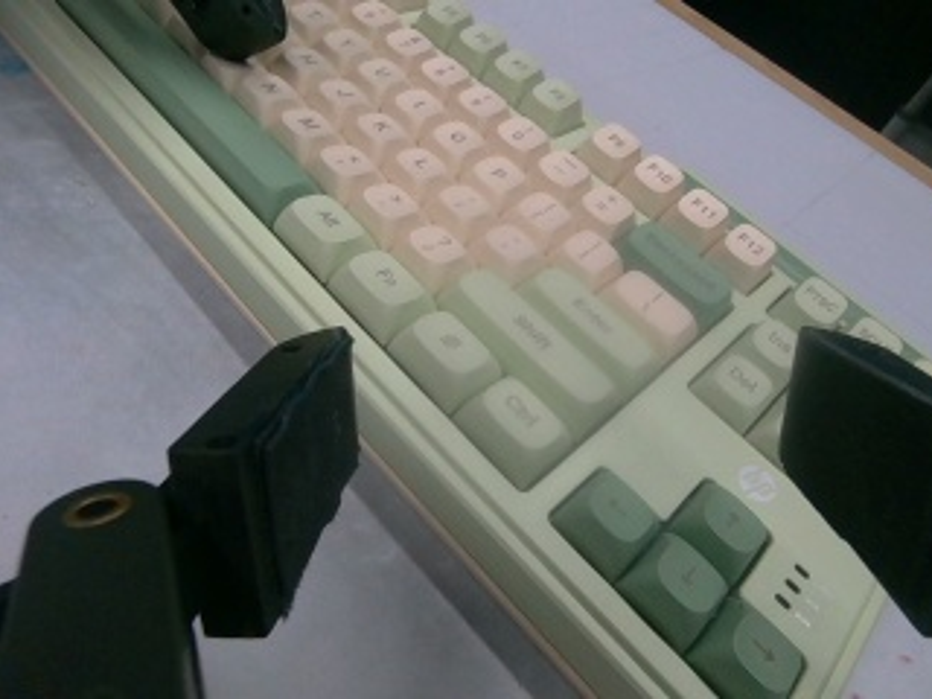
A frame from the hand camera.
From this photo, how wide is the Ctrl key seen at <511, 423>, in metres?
The physical width of the Ctrl key seen at <511, 423> comes out to 0.022 m.
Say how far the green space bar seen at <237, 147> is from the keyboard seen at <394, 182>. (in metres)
The distance of the green space bar seen at <237, 147> from the keyboard seen at <394, 182> is about 0.042 m.
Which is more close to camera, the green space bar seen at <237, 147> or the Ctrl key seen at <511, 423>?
In this photo, of the green space bar seen at <237, 147> and the Ctrl key seen at <511, 423>, the one closer to the camera is the Ctrl key.
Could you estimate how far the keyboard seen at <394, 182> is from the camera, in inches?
The keyboard seen at <394, 182> is at a depth of 7.2 in.
